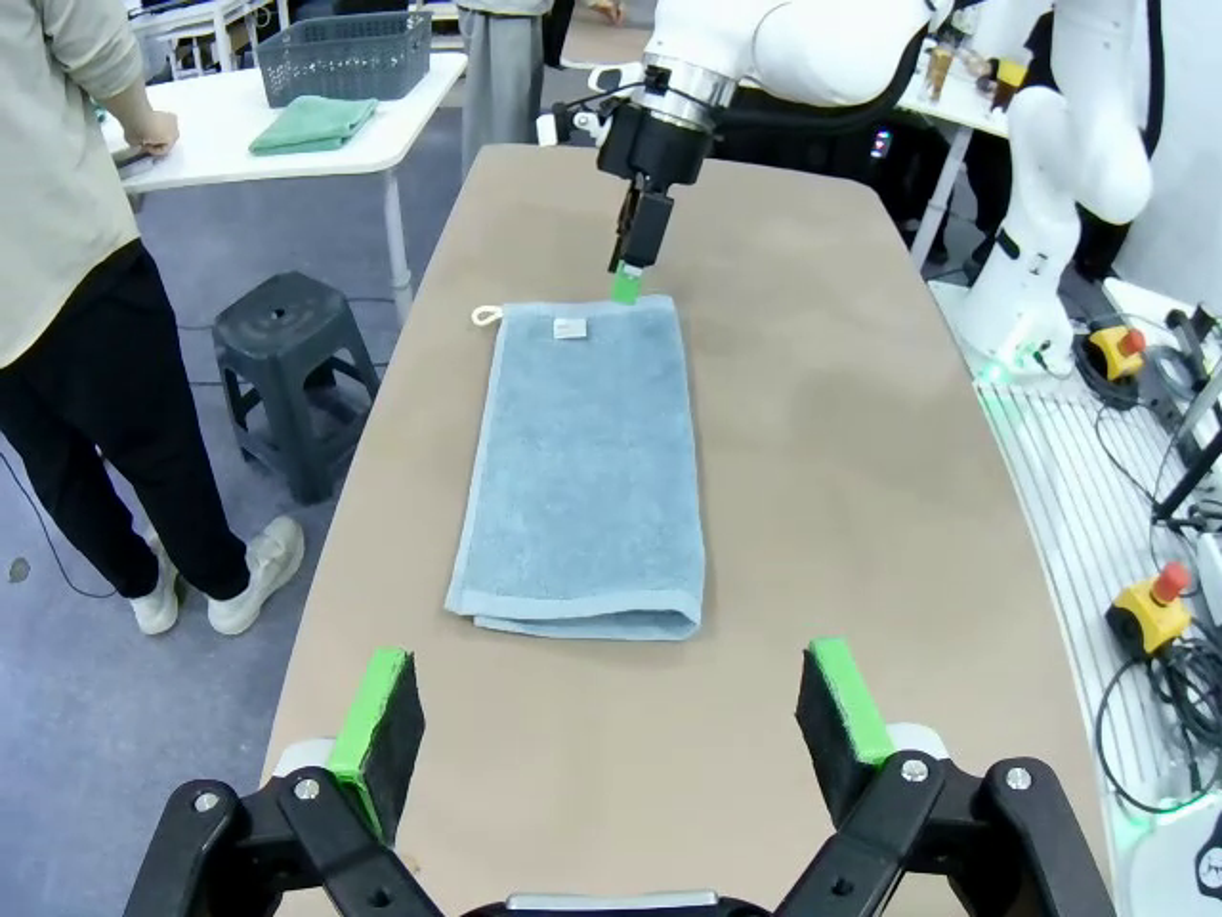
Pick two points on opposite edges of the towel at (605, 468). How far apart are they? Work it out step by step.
Physical size ~ 17.7 cm
Endpoints: (476, 468), (695, 468)
Apparent size = 695 - 476 = 219 px
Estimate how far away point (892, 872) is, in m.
0.07
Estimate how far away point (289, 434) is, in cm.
142.2
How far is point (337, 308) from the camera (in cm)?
136.4
